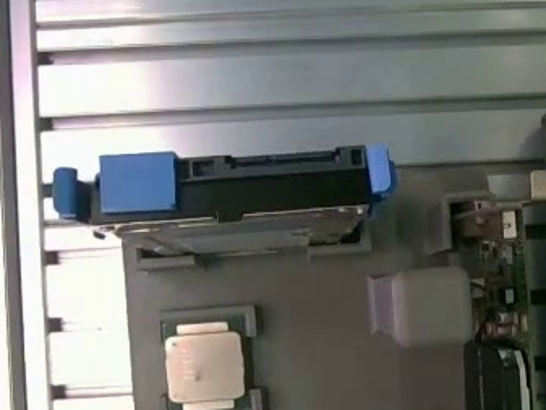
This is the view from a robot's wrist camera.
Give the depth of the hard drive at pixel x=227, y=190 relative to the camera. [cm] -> 23
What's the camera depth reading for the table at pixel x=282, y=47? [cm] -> 40
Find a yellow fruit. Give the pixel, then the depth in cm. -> can't see any yellow fruit
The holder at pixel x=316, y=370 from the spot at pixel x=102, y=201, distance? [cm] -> 19
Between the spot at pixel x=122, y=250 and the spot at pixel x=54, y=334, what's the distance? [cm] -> 6
